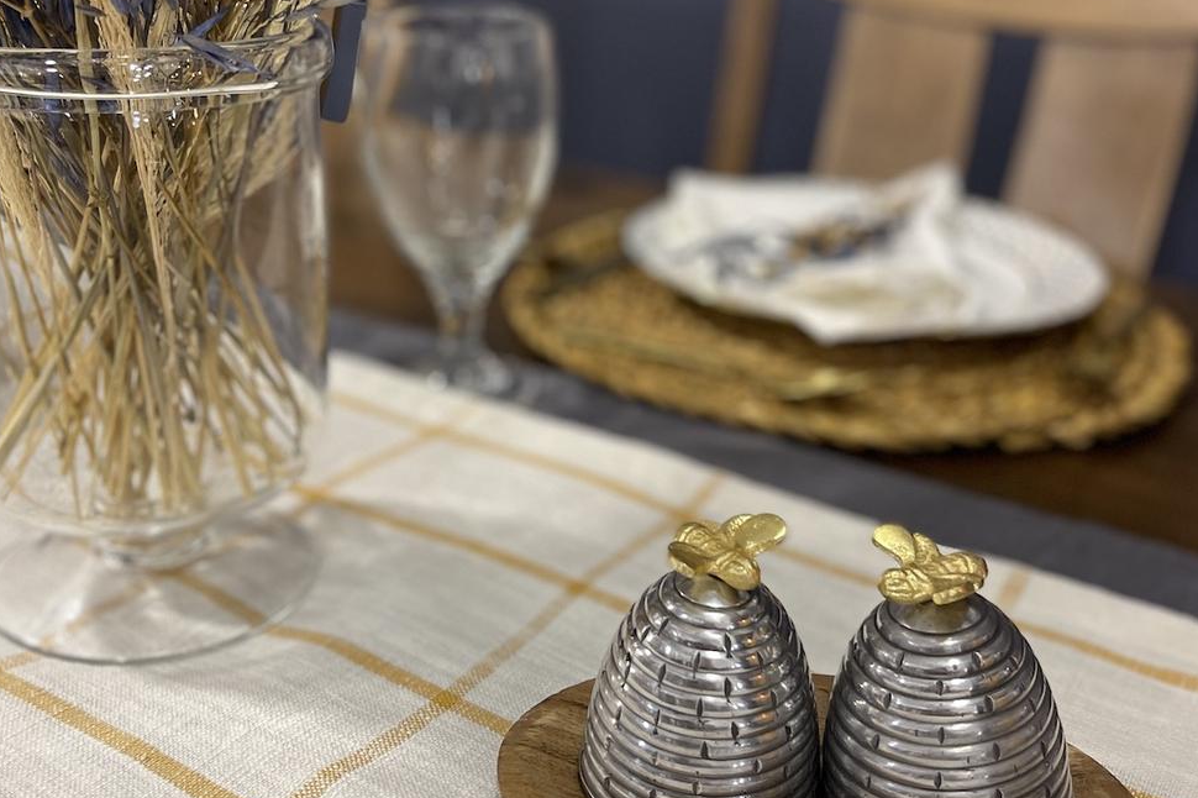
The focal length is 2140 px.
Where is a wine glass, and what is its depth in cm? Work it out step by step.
Position in the image: (462, 158)
Edges: (458, 9), (466, 389)
Apparent size = √((466 − 458)² + (389 − 9)²) = 380 px
True size ≈ 16.6 cm
Distance = focal length × true size / apparent size = 2140 × 16.6 / 380 = 93.5 cm
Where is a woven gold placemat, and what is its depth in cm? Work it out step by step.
Position in the image: (846, 377)
Edges: (510, 319), (1177, 398)
Apparent size = √((1177 − 510)² + (398 − 319)²) = 672 px
True size ≈ 31.0 cm
Distance = focal length × true size / apparent size = 2140 × 31.0 / 672 = 98.7 cm
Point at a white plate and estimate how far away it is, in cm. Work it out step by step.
Position in the image: (866, 295)
Edges: (624, 239), (1107, 288)
Apparent size = √((1107 − 624)² + (288 − 239)²) = 485 px
True size ≈ 24.1 cm
Distance = focal length × true size / apparent size = 2140 × 24.1 / 485 = 106.3 cm
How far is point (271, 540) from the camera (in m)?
0.828
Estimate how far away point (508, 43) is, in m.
0.925
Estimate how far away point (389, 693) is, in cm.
73.5
